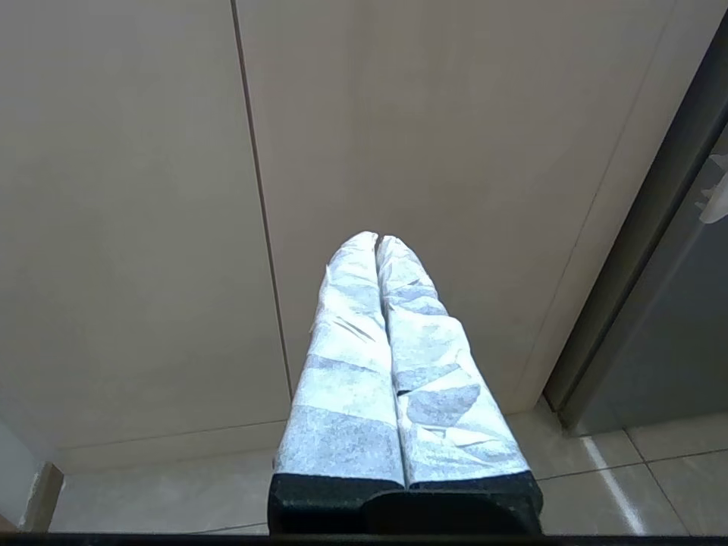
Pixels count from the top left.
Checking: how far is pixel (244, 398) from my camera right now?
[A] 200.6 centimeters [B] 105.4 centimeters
[B]
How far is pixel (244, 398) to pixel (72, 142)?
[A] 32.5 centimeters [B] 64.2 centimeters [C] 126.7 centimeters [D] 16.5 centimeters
[B]
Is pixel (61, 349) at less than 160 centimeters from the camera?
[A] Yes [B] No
[A]
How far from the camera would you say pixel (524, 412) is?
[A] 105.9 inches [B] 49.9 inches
[B]
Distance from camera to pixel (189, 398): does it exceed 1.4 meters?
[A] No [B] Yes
[A]
